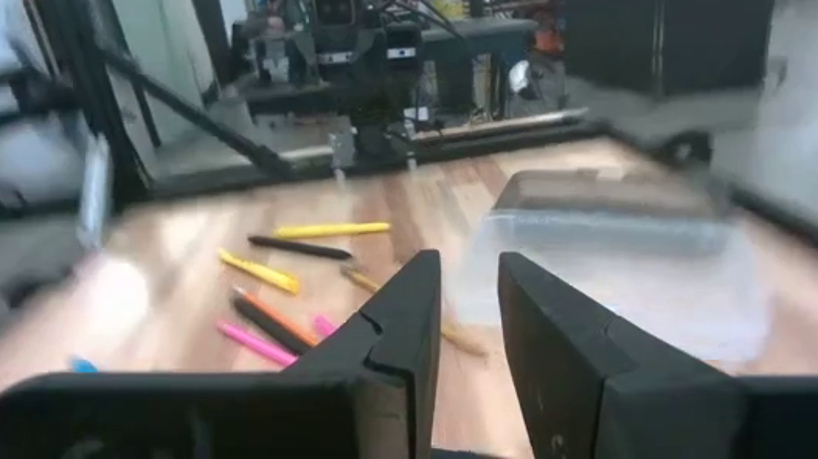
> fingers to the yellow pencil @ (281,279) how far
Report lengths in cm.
39.4
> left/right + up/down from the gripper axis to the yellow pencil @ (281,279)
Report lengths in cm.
left: 14.3; down: 19.2
